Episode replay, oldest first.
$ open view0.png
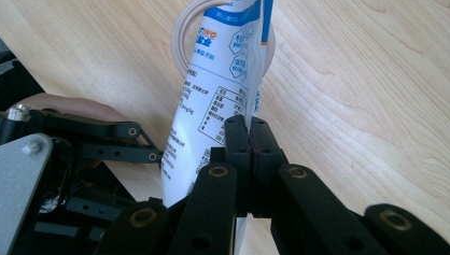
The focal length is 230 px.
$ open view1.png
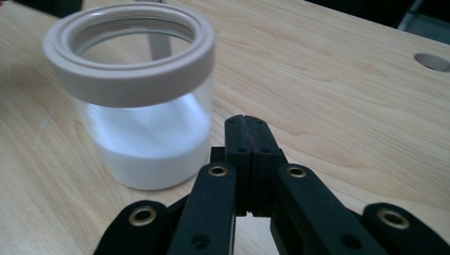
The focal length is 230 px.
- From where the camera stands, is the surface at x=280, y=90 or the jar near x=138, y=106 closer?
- the jar near x=138, y=106
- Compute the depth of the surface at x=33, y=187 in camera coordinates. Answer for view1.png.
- 0.150 m
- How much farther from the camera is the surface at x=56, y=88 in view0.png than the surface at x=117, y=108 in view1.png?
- 0.158 m
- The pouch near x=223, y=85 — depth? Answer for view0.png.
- 0.141 m
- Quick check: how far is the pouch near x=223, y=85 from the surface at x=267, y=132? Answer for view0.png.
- 0.056 m
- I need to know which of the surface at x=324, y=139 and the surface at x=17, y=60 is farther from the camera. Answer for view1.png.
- the surface at x=17, y=60
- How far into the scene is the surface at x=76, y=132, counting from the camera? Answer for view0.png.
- 0.149 m
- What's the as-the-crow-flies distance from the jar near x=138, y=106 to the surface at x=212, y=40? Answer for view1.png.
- 0.048 m
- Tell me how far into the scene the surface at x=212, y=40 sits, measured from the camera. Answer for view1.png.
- 0.113 m
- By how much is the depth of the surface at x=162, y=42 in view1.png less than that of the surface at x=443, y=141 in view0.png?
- 0.121 m
